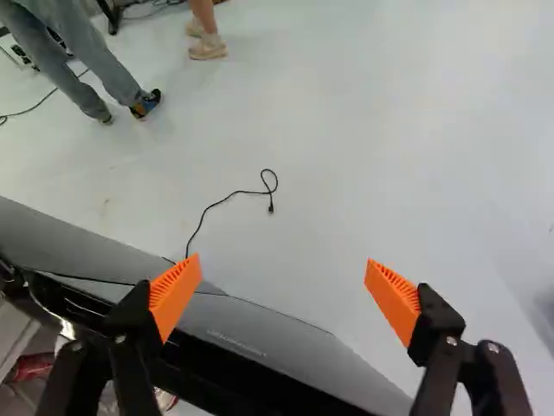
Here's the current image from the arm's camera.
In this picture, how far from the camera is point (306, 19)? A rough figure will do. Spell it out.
one hundred eighty-six centimetres
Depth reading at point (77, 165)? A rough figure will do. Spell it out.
one hundred thirty-two centimetres
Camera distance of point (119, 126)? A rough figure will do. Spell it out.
one hundred forty-two centimetres
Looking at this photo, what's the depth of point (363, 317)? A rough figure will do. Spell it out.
ninety centimetres
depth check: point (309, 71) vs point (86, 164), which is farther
point (309, 71)
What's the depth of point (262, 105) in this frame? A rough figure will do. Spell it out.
one hundred forty-four centimetres
